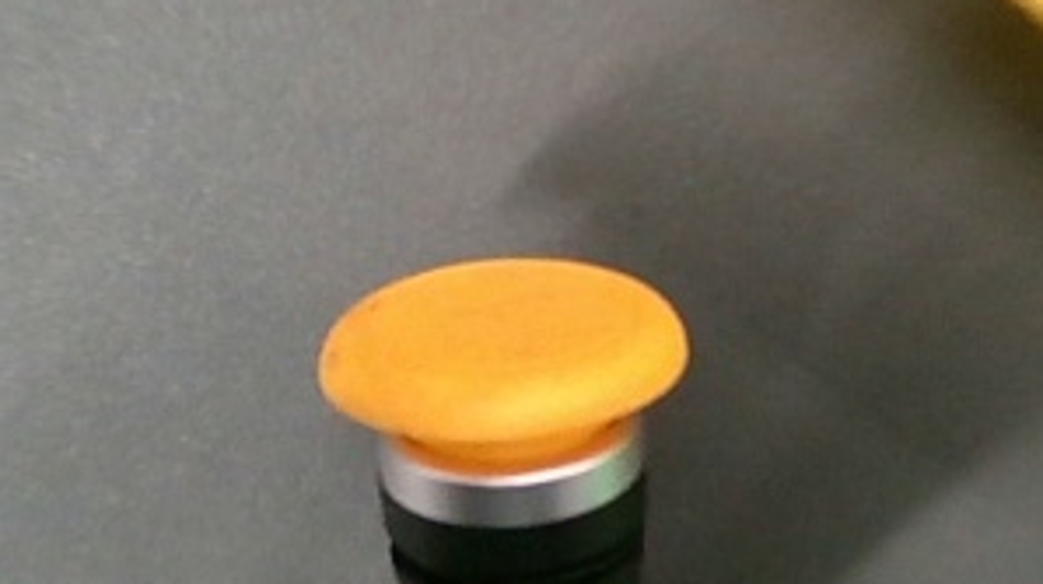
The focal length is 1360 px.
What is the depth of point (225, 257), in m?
0.183
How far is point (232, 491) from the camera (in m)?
0.194
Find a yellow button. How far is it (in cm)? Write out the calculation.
Position in the image: (509, 365)
Edges: (320, 365), (684, 365)
Size in pixels = 684 − 320 = 364 px
True size ≈ 3.8 cm
Distance = focal length × true size / size in pixels = 1360 × 3.8 / 364 = 14.2 cm
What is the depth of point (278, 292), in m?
0.184
